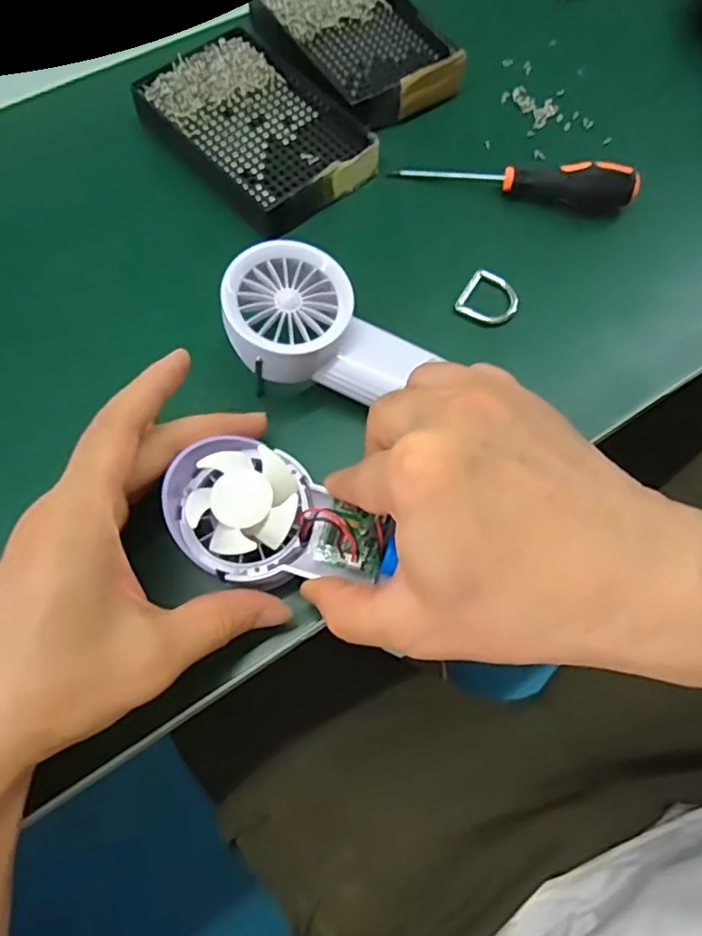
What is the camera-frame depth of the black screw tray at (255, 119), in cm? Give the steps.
Opposite edges: (180, 56), (336, 201)
Physical size across the line of sight ≈ 13.3 cm
Size in pixels = √((336 - 180)² + (201 - 56)²) = 213 px
Focal length ≈ 610 px
Distance = focal length × physical size / size in pixels = 610 × 13.3 / 213 = 38.1 cm
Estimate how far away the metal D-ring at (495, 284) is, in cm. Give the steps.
Opposite edges: (465, 286), (514, 316)
Physical size across the line of sight ≈ 3.3 cm
Size in pixels = √((514 - 465)² + (316 - 286)²) = 57 px
Distance = focal length × physical size / size in pixels = 610 × 3.3 / 57 = 35.3 cm
